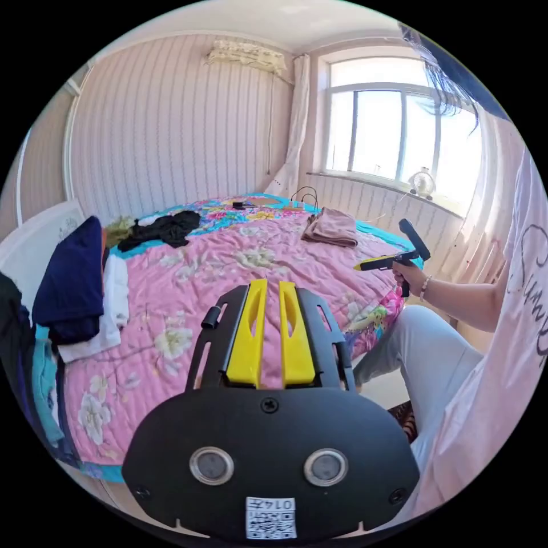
Going straight from the black garment near x=166, y=228 to the pink long sleeve near x=331, y=228 covers 42.0 inches.
Going straight from the spot at x=355, y=218 to the flowered pink quilt near x=228, y=274 covers 71.4 inches.
Going straight from the spot at x=225, y=241 to the spot at x=225, y=222 covers 14.6 inches.
Going straight from the spot at x=307, y=216 to the spot at x=247, y=236 covers 24.1 inches.
